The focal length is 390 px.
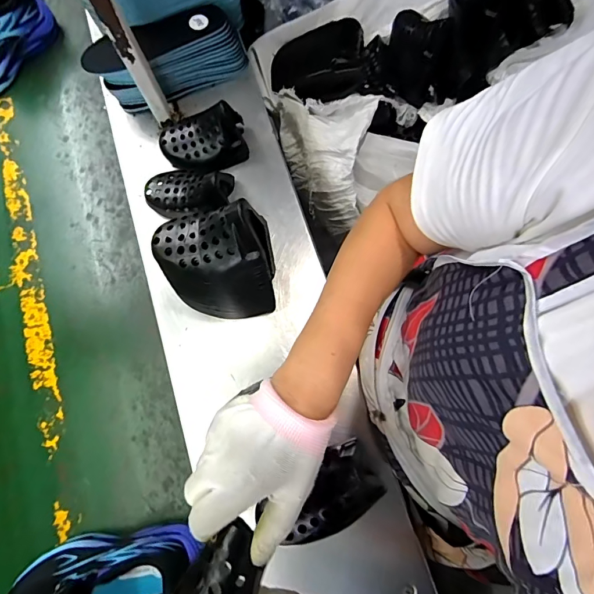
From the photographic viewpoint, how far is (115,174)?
1.960 ft

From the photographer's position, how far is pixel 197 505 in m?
0.270

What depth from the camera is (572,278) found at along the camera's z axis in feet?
0.626

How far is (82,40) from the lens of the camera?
0.662 metres

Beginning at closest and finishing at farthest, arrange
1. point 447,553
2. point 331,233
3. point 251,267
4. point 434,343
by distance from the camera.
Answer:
1. point 434,343
2. point 251,267
3. point 447,553
4. point 331,233

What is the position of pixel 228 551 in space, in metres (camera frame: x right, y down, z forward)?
(-0.047, 0.176, 0.267)

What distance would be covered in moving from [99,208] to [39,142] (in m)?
0.161

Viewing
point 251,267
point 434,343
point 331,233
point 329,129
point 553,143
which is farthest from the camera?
point 331,233

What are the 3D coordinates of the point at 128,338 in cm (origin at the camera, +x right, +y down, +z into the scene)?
(-23.2, 5.7, 53.3)

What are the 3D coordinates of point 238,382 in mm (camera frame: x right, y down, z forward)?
(-77, 110, 501)

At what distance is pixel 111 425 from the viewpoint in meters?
0.515

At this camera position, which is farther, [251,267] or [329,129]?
[329,129]

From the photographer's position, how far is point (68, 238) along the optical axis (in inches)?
22.74

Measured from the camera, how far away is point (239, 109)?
0.587m

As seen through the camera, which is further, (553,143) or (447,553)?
(447,553)

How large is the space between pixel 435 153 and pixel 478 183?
5.6 cm

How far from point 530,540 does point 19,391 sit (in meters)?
0.609

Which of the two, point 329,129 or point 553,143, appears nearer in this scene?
point 553,143

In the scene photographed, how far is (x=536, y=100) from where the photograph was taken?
0.685 ft

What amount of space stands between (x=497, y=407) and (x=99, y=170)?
24.52 inches

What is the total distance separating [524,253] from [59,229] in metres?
0.613

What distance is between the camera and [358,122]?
0.673 meters

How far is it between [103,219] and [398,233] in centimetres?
45.3
